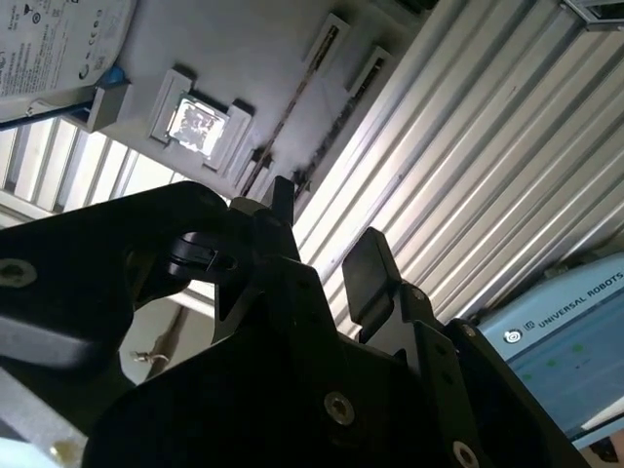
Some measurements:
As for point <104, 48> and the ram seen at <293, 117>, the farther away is the ram seen at <293, 117>.
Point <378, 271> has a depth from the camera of 131 mm.
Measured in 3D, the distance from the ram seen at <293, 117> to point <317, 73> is 35 mm.
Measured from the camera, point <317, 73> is 272 mm away.
